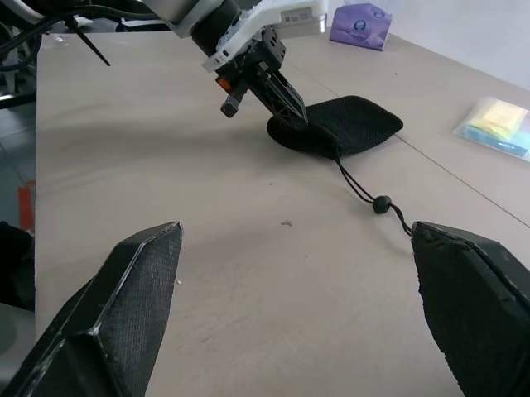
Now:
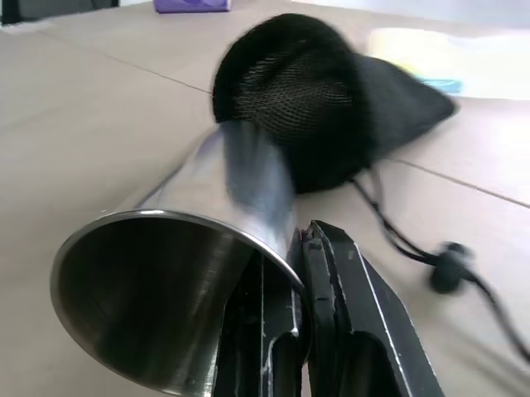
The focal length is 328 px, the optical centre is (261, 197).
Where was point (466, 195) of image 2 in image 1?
[482, 203]
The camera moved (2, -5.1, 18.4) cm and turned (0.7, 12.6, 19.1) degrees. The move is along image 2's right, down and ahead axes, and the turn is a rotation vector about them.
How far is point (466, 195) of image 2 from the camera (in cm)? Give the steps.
In image 1: (482, 203)
Lens distortion: small
Corrected for the turn = (482, 203) rotated by (-0.7, -12.6, -19.1) degrees = (382, 152)
Disparity in x = 382 - 466 = -84 px
Pixels from centre = 382 - 261 = 121 px
Depth = (focal length * move right - pixels from centre * move ahead) / disparity = (328 * 2 - 121 * 18.4) / (-84) = (656 - 2226.4) / (-84) = -1570.4 / (-84) = 18.7 cm
